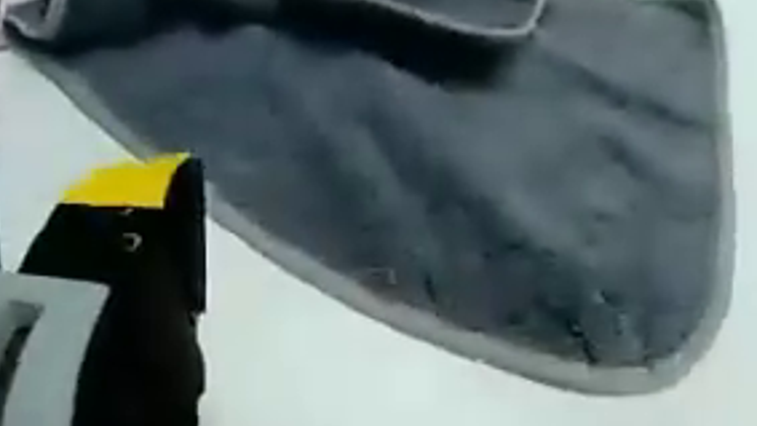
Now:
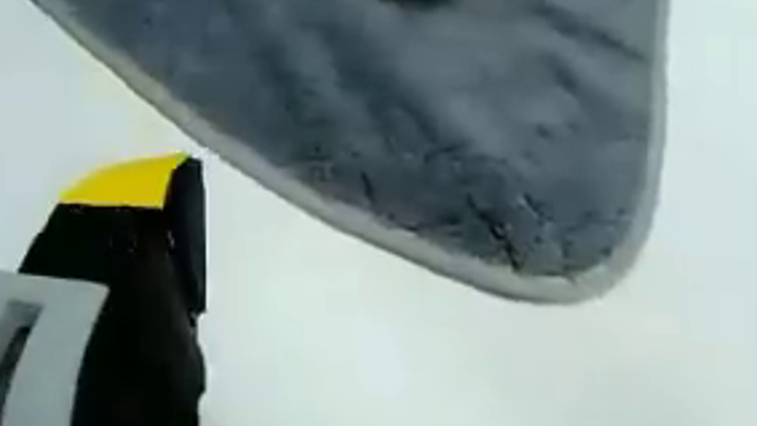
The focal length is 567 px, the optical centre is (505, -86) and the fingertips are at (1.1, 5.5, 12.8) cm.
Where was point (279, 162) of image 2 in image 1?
[336, 267]
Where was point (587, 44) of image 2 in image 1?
[643, 118]
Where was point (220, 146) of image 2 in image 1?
[274, 251]
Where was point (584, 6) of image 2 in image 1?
[639, 78]
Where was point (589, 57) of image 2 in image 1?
[647, 132]
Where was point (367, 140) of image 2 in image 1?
[427, 241]
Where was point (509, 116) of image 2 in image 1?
[567, 202]
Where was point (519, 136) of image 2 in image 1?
[580, 224]
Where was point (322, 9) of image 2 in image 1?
[369, 103]
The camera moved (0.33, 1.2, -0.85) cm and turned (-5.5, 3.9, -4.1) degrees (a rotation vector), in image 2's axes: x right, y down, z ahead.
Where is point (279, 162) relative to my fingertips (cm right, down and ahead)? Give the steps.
Match in image 1: (336, 267)
Lens distortion: too large to triangulate
Estimated depth ≈ 16.4 cm
Right of the camera ≈ -7.5 cm
Down from the camera ≈ 8.2 cm
From the fingertips = (right, down, depth) - fingertips = (-7.5, 8.2, 16.4) - (1.1, 5.5, 12.8) = (-8.6, 2.7, 3.6) cm
Is that point where the fingertips would close? no
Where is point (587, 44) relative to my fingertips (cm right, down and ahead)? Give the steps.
Match in image 1: (643, 118)
Lens distortion: too large to triangulate
Estimated depth ≈ 28.0 cm
Right of the camera ≈ 4.2 cm
Down from the camera ≈ 6.6 cm
From the fingertips = (right, down, depth) - fingertips = (4.2, 6.6, 28.0) - (1.1, 5.5, 12.8) = (3.1, 1.1, 15.2) cm
Is that point where the fingertips would close? no
